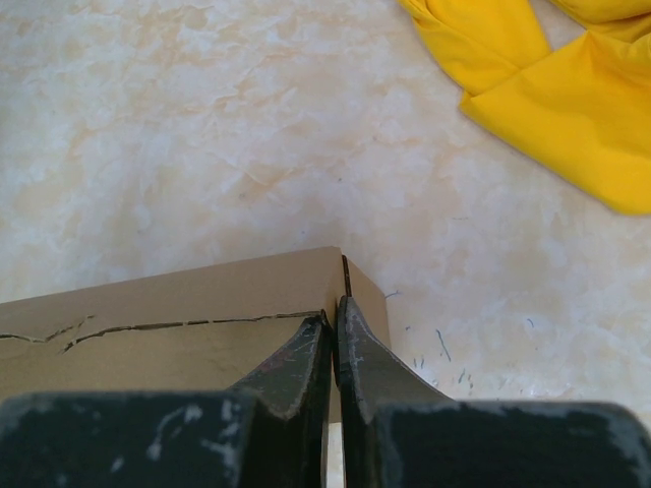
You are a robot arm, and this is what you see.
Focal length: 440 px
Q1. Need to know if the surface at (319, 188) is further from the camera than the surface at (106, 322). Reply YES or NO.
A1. YES

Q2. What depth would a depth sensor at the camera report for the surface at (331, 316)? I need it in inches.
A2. 5.1 inches

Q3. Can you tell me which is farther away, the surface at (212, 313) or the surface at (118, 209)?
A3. The surface at (118, 209)

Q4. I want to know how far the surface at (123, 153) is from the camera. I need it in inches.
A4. 16.8 inches

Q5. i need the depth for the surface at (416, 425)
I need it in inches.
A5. 1.2 inches

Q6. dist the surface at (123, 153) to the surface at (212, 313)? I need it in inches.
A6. 12.6 inches

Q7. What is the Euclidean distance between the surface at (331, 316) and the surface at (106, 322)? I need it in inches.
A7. 4.0 inches

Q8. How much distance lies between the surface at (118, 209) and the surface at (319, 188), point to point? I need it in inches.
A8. 7.5 inches

